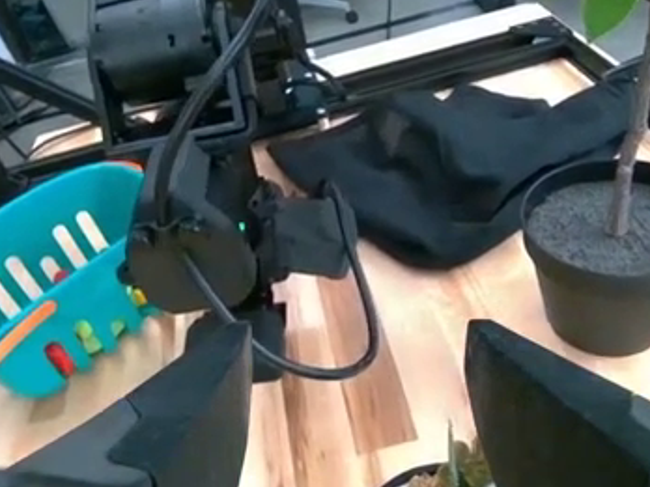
Query: farther from camera: the point at (x=19, y=243) or the point at (x=155, y=2)?
Result: the point at (x=19, y=243)
Query: Is the point at (x=303, y=258) farther from the camera than the point at (x=301, y=122), or is it the other way around?
Result: the point at (x=301, y=122)
Query: depth check: the point at (x=454, y=269) beyond the point at (x=217, y=446)?
Result: yes
Query: Along the viewing direction, how far away is the point at (x=152, y=40)?
Result: 11.9 inches
Query: Could you work out the distance between the point at (x=152, y=40) and the point at (x=454, y=269)?
Result: 12.8 inches
Query: Next, the distance between the point at (x=217, y=446) and the point at (x=155, y=2).
Result: 11.0 inches
